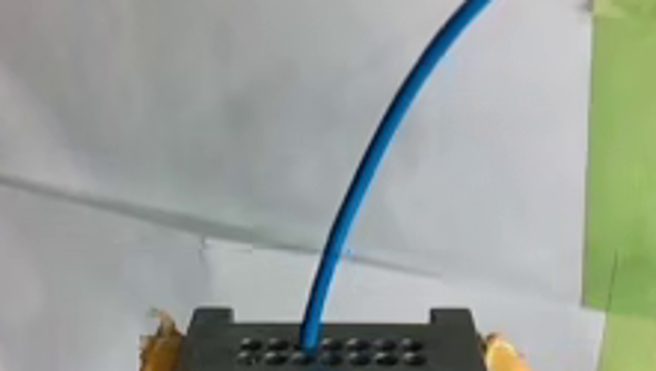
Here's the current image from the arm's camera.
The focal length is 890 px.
Of point x=13, y=339 and point x=568, y=10, the one nearer the lens is point x=568, y=10.
The z-distance from the camera to point x=609, y=232 is thirty-five centimetres.
The photo places point x=512, y=280 at a depth of thirty-eight centimetres.
The depth of point x=399, y=203 is thirty-eight centimetres.
Straight-line distance, point x=399, y=203 to point x=215, y=75: ten centimetres.
In this image, the depth of point x=215, y=75 is roughly forty centimetres.
Measured from the camera, point x=253, y=93 is forty centimetres away.
